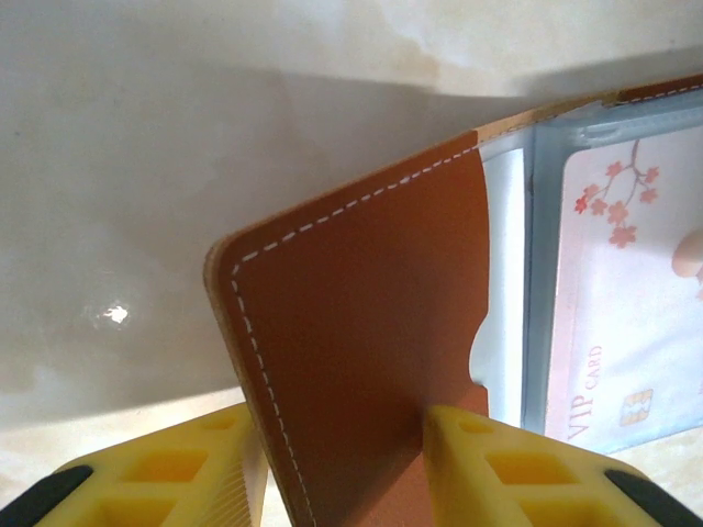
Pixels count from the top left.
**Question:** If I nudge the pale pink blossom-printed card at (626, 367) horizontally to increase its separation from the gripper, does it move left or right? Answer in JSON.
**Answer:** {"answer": "right"}

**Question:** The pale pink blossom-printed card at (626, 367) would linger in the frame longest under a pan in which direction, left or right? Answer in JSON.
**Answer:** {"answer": "right"}

